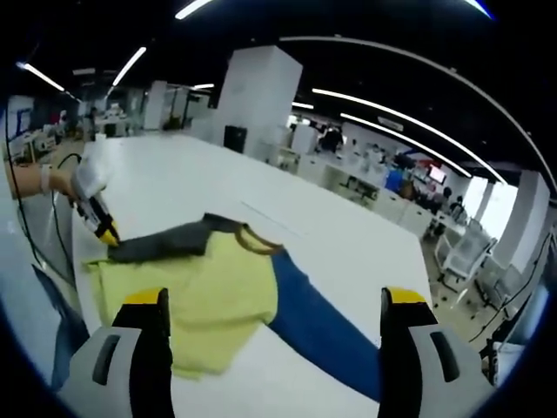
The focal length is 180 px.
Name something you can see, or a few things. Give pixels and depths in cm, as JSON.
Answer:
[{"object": "yellow garment", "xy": [209, 292], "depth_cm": 29.3}]

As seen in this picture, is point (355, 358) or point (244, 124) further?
point (244, 124)

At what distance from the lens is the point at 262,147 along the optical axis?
3.169 m

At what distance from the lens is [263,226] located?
55.2 cm

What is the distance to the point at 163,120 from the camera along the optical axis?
5703 mm

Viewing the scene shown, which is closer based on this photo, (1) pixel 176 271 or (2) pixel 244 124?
(1) pixel 176 271

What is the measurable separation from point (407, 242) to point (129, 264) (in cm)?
102.2

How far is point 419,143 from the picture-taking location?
5210mm

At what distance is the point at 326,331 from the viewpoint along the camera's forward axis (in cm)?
26.9

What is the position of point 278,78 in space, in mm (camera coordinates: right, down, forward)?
(54, -2272, 2644)

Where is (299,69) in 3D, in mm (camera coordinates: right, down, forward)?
(494, -2780, 2880)

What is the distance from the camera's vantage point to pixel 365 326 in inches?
11.31

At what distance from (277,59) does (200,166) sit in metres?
2.728

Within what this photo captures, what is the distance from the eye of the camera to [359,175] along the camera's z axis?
2188mm

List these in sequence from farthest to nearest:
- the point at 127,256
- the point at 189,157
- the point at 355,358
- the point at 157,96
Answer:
1. the point at 157,96
2. the point at 189,157
3. the point at 127,256
4. the point at 355,358

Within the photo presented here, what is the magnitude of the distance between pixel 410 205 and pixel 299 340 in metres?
2.224

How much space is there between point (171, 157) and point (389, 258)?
1.216m

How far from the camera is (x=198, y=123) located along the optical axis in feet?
7.328
